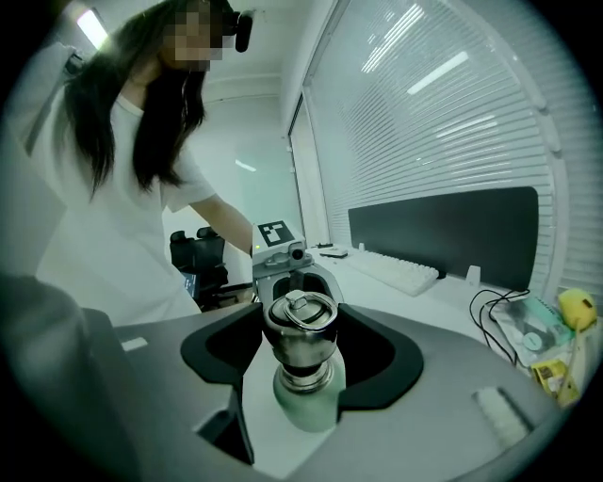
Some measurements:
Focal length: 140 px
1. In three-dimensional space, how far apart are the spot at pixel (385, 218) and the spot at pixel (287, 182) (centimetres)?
The distance separating the spot at pixel (385, 218) and the spot at pixel (287, 182) is roughly 173 cm.
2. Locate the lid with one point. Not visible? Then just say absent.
(300, 325)
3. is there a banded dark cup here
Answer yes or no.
No
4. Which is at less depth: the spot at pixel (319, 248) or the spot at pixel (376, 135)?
In this photo, of the spot at pixel (319, 248) and the spot at pixel (376, 135), the one closer to the camera is the spot at pixel (376, 135).
